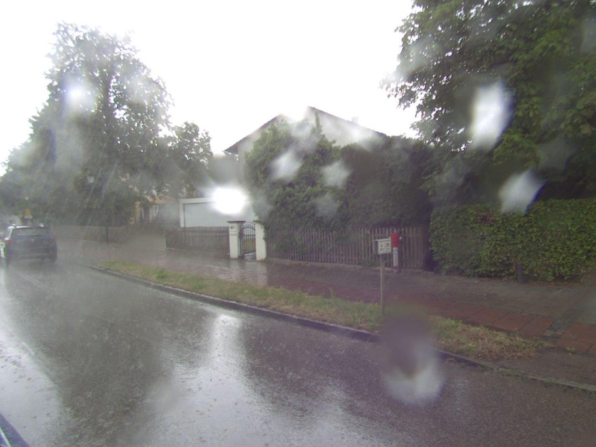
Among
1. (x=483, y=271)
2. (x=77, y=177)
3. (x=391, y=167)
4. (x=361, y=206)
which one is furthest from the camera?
(x=77, y=177)

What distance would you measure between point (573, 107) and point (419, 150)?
3.76 m

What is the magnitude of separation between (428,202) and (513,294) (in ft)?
12.5

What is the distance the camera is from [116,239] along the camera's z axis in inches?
943

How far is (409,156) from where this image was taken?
31.9 feet

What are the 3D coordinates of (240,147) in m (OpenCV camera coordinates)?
(-4.66, -6.02, 32.62)

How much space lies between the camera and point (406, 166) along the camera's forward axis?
9.54 metres

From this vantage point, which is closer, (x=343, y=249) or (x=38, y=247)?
(x=343, y=249)

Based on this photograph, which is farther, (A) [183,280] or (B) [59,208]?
(B) [59,208]

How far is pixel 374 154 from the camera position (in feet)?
32.3

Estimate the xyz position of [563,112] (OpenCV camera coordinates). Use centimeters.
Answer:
(417, -170, 613)

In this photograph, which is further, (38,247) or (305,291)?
(38,247)

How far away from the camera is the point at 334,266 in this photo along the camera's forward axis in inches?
443

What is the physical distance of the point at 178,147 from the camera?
2898cm

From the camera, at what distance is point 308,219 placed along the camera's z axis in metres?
11.8

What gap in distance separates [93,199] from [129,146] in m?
4.48

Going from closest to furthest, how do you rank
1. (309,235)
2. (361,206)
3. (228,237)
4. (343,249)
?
(361,206) < (343,249) < (309,235) < (228,237)

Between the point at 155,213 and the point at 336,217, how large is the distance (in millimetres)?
46400

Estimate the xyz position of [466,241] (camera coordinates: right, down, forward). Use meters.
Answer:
(3.67, 0.38, 8.57)

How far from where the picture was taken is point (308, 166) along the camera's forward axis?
1265cm

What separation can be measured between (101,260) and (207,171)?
50.7 ft

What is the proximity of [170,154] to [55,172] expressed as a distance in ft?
32.8

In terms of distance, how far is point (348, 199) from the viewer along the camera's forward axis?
36.8 ft
